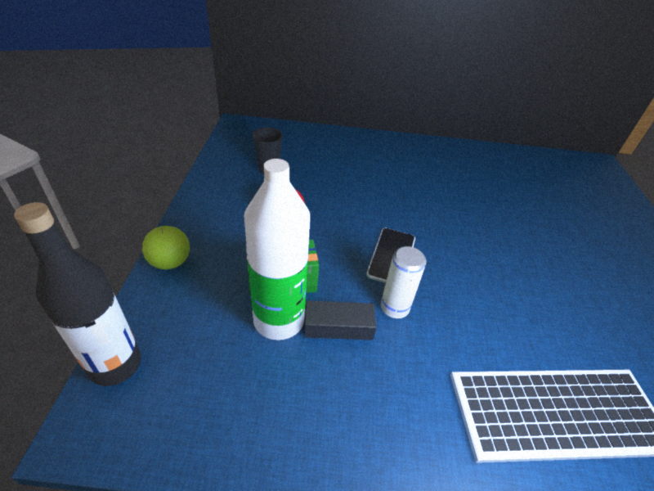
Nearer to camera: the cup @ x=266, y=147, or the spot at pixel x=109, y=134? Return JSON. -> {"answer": "cup @ x=266, y=147"}
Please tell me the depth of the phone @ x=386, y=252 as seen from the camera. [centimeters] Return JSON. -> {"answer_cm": 83.9}
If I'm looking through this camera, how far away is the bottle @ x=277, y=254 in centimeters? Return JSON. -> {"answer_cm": 54.2}
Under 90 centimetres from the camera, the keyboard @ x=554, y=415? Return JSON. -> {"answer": true}
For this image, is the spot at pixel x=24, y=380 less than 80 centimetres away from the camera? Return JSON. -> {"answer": false}
